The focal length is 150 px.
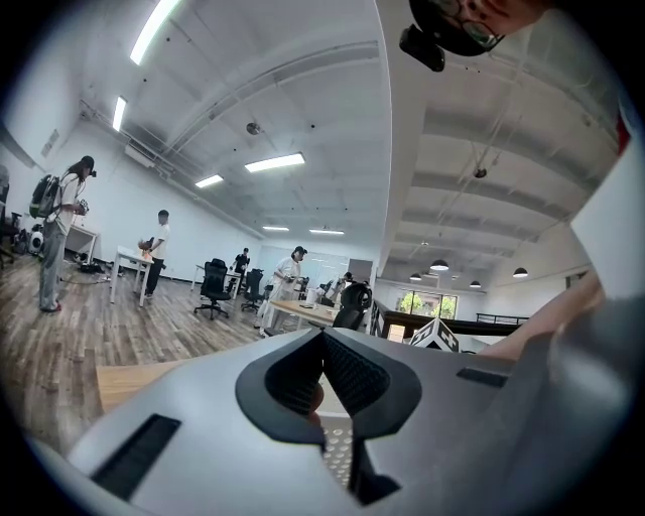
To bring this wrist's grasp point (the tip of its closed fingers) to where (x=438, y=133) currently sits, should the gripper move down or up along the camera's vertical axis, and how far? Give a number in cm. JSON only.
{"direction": "up", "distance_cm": 191.7}

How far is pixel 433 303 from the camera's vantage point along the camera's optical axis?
5.047 meters

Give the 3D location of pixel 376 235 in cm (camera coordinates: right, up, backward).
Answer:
(212.6, 79.7, -569.4)

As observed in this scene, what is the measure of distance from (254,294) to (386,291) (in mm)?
4783

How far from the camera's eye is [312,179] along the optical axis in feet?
12.218

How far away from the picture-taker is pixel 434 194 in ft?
10.050

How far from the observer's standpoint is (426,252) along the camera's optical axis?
5831 mm

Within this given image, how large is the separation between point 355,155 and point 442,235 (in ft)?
13.948

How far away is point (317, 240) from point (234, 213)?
3.434 metres

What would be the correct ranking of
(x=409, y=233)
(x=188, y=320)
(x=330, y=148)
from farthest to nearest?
(x=409, y=233) → (x=330, y=148) → (x=188, y=320)

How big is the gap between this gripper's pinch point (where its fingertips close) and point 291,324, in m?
3.841

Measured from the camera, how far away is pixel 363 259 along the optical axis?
5.565m

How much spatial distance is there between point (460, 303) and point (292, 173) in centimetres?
752.3

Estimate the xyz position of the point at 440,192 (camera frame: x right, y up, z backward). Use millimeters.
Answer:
(2856, 1508, -2949)

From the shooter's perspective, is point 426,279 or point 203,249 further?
point 426,279

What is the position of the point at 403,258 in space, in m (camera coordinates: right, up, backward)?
(3.435, -0.115, -5.934)

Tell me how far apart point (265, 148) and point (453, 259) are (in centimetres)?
791.2

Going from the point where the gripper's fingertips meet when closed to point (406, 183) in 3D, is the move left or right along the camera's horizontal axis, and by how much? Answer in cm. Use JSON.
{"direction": "right", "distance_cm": 79.9}

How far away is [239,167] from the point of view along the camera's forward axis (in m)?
3.569

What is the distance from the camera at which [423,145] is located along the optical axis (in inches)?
80.54

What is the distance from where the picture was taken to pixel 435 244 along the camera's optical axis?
16.724 feet

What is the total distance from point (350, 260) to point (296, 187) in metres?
3.179

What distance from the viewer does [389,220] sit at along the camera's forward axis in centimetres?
200.0

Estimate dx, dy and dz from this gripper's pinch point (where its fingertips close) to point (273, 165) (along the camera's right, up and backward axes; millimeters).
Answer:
(-814, 1567, -2167)

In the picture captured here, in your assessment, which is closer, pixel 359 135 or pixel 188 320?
pixel 188 320

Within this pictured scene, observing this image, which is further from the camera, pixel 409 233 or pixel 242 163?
pixel 409 233

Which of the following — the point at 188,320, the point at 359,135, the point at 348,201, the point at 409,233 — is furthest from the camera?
the point at 409,233
